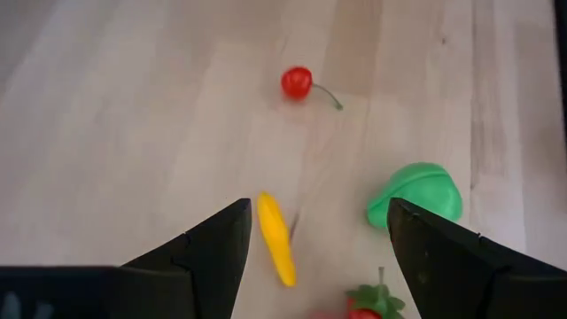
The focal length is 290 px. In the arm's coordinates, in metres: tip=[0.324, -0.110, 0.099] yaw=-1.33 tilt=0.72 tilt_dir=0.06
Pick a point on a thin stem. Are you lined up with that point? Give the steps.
Thin stem: at (338, 105)
Going straight down, the gripper lands at: (280, 237)
Gap right in the picture ≈ 0.051 m
Gap up in the picture ≈ 0.110 m
Picture right, in the arm's axes = (cos(yaw), sin(yaw)) = (cos(-1.33), sin(-1.33)) = (0.238, -0.971)
Picture up, in the arm's axes = (-sin(yaw), cos(yaw)) = (0.971, 0.238)
Move = gap right × picture right + gap up × picture up = 0.051 × (0.238, -0.971) + 0.110 × (0.971, 0.238) = (0.119, -0.023) m
Goal = tip + move = (0.324, -0.110) + (0.119, -0.023) = (0.443, -0.133) m
Length of the move = √(0.119² + (-0.023)²) = 0.121 m
Lined up (within 0.02 m)? 0.121 ≥ 0.02, so no
